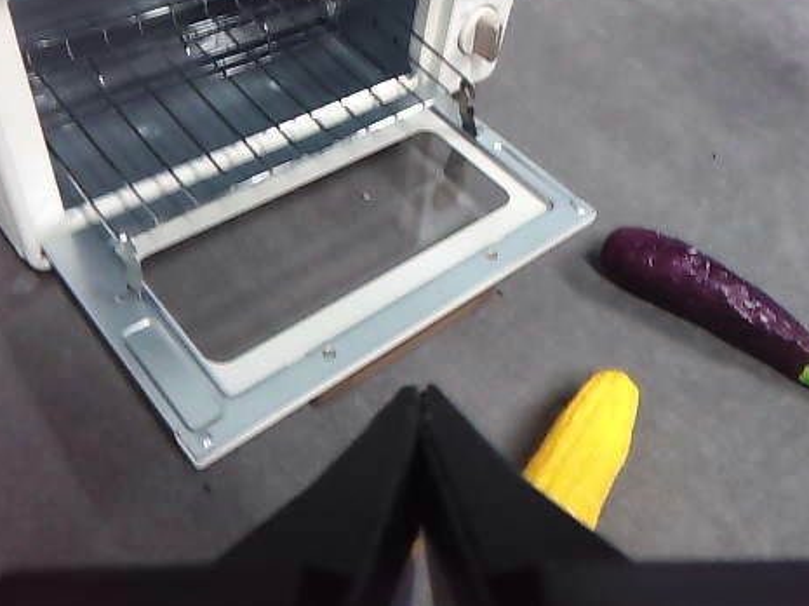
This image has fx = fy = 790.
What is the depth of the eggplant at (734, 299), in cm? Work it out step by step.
True size ≈ 3.9 cm
Edges: (716, 334), (745, 280)
Apparent size = √((745 - 716)² + (334 - 280)²) = 61 px
Distance = focal length × true size / apparent size = 790 × 3.9 / 61 = 50.5 cm
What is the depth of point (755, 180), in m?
0.629
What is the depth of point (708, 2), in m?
0.799
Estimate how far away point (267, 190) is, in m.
0.492
